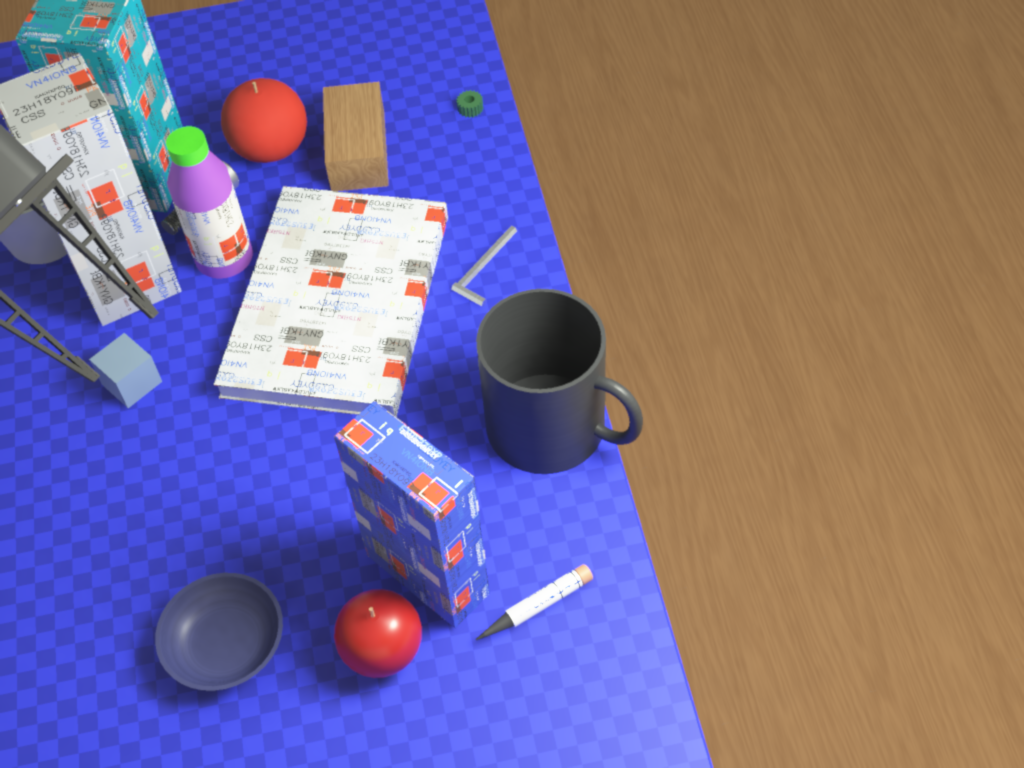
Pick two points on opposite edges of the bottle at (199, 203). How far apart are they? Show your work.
True size ~ 4.7 cm
Opposite edges: (177, 211), (234, 192)
Size in the image = sqrt((234 - 177)**2 + (211 - 192)**2) = 60 px
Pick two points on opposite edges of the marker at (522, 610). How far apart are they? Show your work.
True size ~ 9.4 cm
Opposite edges: (475, 639), (589, 571)
Size in the image = sqrt((589 - 475)**2 + (639 - 571)**2) = 133 px
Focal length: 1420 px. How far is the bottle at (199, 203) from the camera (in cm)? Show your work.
Distance from the camera = focal length * true size / size in the image = 1420 * 4.7 / 60 = 111.2 cm
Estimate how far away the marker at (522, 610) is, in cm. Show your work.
Distance from the camera = focal length * true size / size in the image = 1420 * 9.4 / 133 = 100.4 cm
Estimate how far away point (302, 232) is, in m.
1.193
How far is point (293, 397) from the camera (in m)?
1.108
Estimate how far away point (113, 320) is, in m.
1.172
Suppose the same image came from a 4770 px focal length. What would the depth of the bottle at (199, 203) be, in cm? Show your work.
Distance from the camera = focal length * true size / size in the image = 4770 * 4.7 / 60 = 373.6 cm
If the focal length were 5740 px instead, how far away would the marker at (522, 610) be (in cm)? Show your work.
Distance from the camera = focal length * true size / size in the image = 5740 * 9.4 / 133 = 405.7 cm
